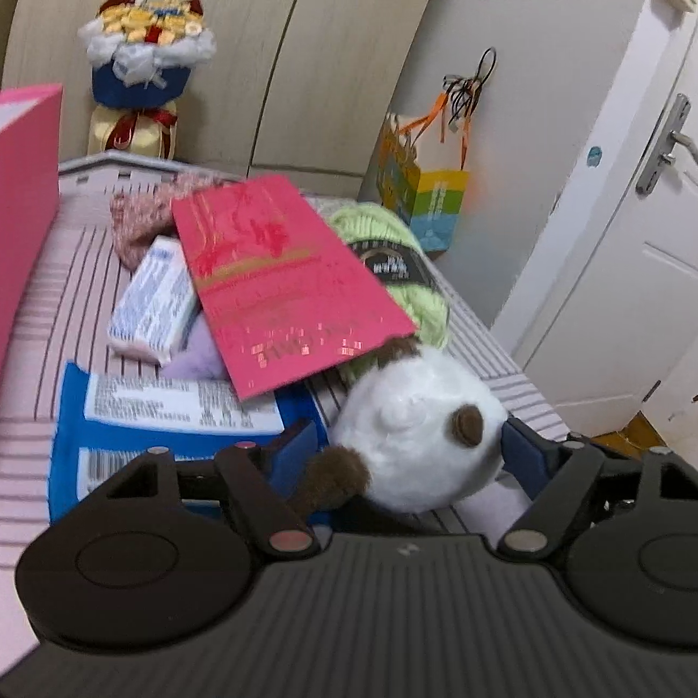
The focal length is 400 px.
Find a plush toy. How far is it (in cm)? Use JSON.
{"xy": [414, 437], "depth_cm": 13.9}
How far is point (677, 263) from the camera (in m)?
0.823
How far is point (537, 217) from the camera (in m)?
0.619
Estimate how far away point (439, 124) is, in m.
0.721
